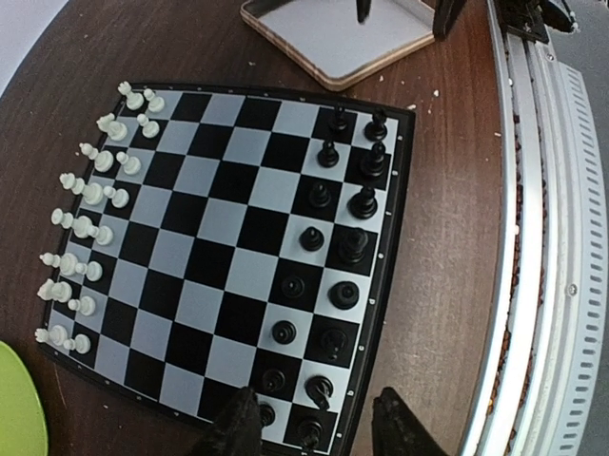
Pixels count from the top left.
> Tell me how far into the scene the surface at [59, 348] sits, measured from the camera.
roughly 20.6 cm
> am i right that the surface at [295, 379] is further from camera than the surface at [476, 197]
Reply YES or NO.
NO
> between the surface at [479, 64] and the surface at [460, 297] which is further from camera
the surface at [479, 64]
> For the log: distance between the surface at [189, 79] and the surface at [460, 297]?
roughly 31.7 cm
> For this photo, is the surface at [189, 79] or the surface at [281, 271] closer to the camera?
the surface at [281, 271]
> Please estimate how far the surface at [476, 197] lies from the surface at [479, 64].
roughly 15.9 cm
